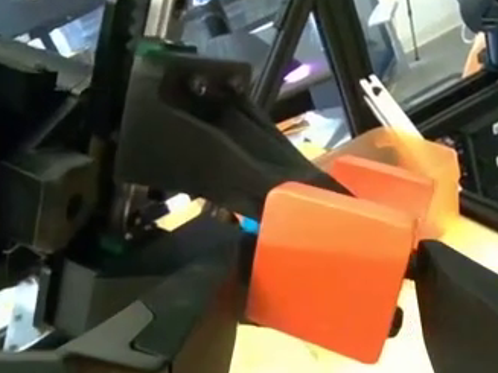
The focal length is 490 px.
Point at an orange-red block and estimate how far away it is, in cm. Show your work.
Position in the image: (328, 271)
Edges: (255, 253), (400, 290)
Size in the image = sqrt((400 - 255)^2 + (290 - 253)^2) = 150 px
Real size ≈ 3.0 cm
Depth = focal length * real size / size in the image = 490 * 3.0 / 150 = 9.8 cm
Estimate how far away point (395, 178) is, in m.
0.135
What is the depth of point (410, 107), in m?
0.653
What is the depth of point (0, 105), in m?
0.118
